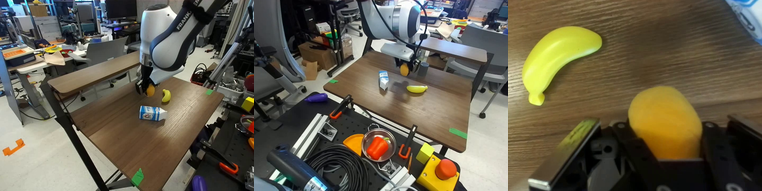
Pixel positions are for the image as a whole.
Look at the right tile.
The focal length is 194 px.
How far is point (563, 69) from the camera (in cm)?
20.5
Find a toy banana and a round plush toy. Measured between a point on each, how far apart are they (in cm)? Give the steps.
Toy banana: pixel (560, 58), depth: about 17.3 cm
Round plush toy: pixel (664, 119), depth: about 12.8 cm
Difference in the image plane: about 9.5 cm
Depth difference = 17.3 - 12.8 = 4.5 cm
Straight-line distance = sqrt(difference in the image plane^2 + depth difference^2) = sqrt(9.5^2 + 4.5^2) = 10.5 cm
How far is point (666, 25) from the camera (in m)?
0.174
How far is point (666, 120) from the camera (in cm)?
12.7
